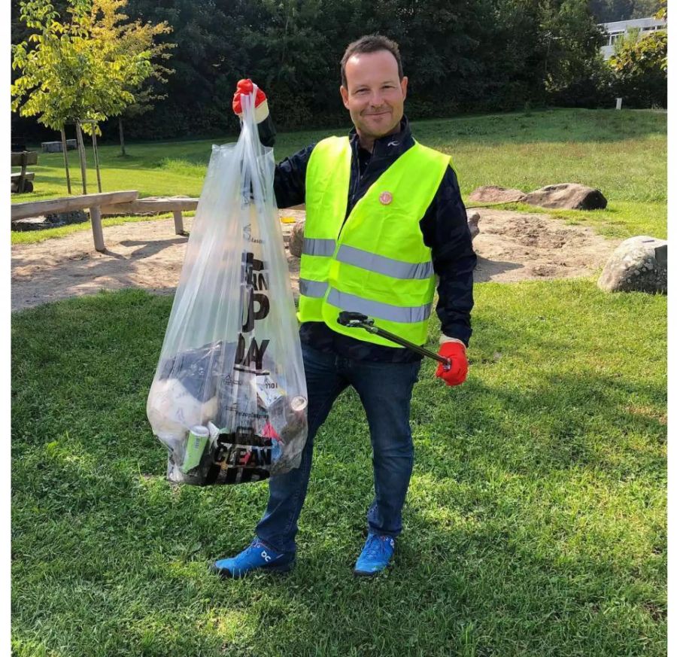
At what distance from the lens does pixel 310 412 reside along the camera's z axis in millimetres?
2197

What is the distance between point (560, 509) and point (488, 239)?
243 inches

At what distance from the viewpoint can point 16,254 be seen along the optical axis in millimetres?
7574

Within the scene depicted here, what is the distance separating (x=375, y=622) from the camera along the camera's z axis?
210 cm

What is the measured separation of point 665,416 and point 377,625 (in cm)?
231

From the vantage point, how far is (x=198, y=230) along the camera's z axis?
2025 millimetres

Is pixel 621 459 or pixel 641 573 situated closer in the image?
pixel 641 573

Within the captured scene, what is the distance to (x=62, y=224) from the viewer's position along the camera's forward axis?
9812 millimetres

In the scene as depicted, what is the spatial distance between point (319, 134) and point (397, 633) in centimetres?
2981

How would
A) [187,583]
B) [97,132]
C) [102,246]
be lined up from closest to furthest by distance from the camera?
[187,583], [102,246], [97,132]

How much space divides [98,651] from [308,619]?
66 centimetres

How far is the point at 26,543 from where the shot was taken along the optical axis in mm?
2439

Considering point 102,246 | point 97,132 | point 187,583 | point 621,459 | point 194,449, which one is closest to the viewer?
point 194,449

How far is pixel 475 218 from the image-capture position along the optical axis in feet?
26.0

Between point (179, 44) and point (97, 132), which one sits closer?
point (97, 132)

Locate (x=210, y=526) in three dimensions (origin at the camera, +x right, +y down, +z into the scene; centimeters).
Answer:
(-52, 80, 256)

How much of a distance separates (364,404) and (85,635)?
1.16 m

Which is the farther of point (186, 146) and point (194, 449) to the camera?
point (186, 146)

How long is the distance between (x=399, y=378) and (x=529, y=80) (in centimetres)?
4181

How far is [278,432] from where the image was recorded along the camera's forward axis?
75.7 inches

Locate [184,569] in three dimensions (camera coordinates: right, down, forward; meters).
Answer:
(-0.56, 0.88, 2.31)

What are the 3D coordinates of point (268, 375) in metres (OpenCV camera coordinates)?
(-0.22, 0.15, 1.96)

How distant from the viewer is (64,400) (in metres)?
3.59
